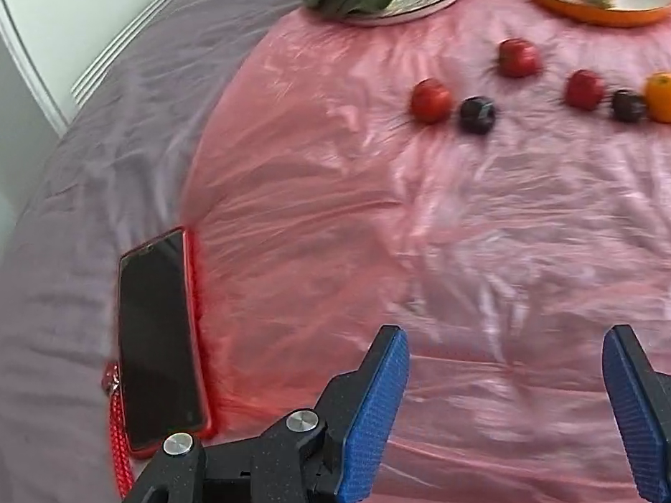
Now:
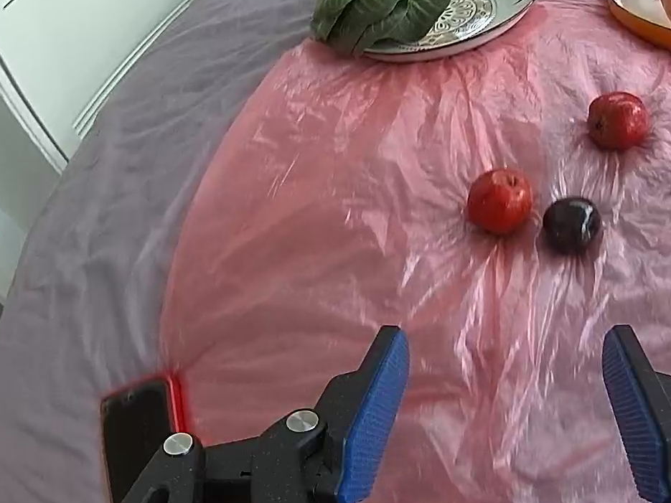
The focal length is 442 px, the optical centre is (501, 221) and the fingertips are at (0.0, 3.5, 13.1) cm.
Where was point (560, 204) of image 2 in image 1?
[468, 101]
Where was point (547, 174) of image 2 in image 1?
[464, 87]
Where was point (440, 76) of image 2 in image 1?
[396, 33]
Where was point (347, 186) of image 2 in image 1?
[331, 91]
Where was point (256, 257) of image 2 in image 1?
[264, 136]
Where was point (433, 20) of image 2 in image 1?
out of view
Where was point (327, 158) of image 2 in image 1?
[317, 78]
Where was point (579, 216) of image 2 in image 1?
[479, 106]
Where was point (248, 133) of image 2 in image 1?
[259, 64]
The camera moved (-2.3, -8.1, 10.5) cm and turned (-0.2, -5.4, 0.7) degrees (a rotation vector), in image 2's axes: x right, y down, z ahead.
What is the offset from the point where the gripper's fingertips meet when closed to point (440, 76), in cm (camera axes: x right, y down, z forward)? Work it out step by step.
Same point in image 1: (396, 33)
Lens distortion: too large to triangulate
Depth by eye ≈ 29.3 cm
Right of the camera ≈ -4.2 cm
Down from the camera ≈ -10.1 cm
From the fingertips = (right, down, depth) − fingertips = (-4.2, -10.1, 29.3) − (0.0, 3.5, 13.1) = (-4.2, -13.6, 16.2) cm
Between the fingers? no
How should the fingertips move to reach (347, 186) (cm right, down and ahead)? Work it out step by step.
Same point in image 1: (331, 91)
Lens distortion: too large to triangulate
Depth by eye ≈ 22.4 cm
Right of the camera ≈ -8.2 cm
Down from the camera ≈ -1.9 cm
From the fingertips = (right, down, depth) − fingertips = (-8.2, -1.9, 22.4) − (0.0, 3.5, 13.1) = (-8.2, -5.4, 9.3) cm
Between the fingers? no
